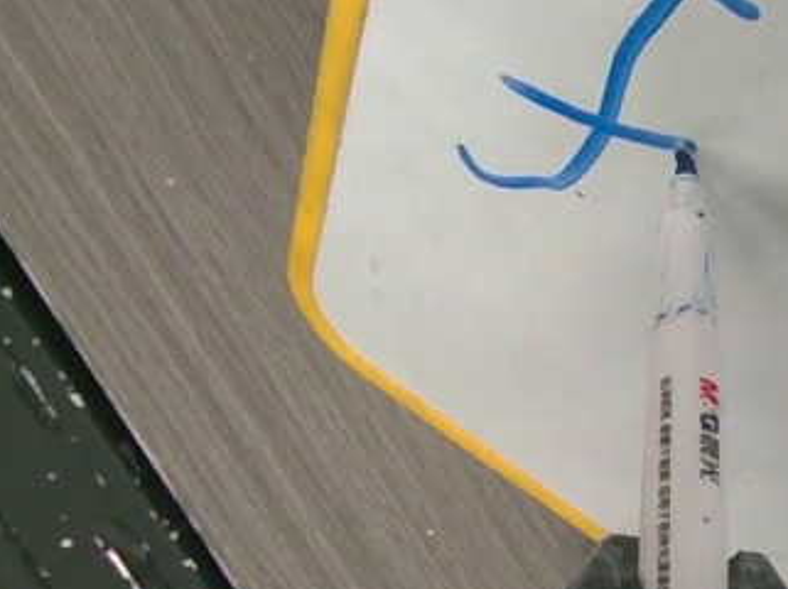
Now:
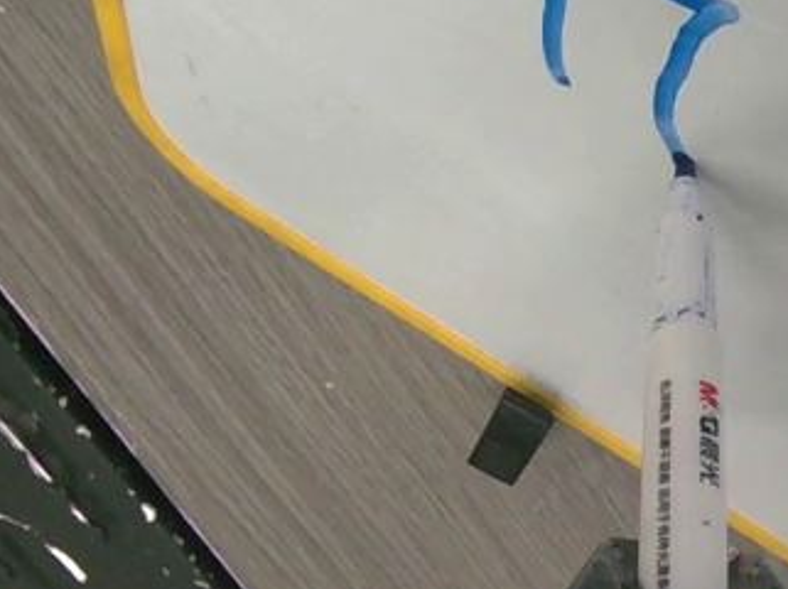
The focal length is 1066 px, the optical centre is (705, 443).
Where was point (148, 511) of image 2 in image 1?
out of view
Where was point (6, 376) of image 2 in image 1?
[123, 509]
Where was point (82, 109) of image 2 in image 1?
[231, 272]
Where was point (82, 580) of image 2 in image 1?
out of view
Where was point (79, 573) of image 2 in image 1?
out of view
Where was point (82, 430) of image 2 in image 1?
[188, 563]
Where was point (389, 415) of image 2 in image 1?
[483, 563]
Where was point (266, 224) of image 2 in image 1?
[396, 386]
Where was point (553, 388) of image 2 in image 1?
hidden
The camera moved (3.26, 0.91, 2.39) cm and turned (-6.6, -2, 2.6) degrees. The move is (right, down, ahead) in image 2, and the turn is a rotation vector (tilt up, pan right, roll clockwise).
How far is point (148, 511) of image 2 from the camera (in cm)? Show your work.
Same point in image 1: out of view, so can't triangulate
Estimated depth ≈ 29.0 cm
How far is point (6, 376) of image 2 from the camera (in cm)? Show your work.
Same point in image 1: (123, 509)
Lens distortion: too large to triangulate
Estimated depth ≈ 27.8 cm
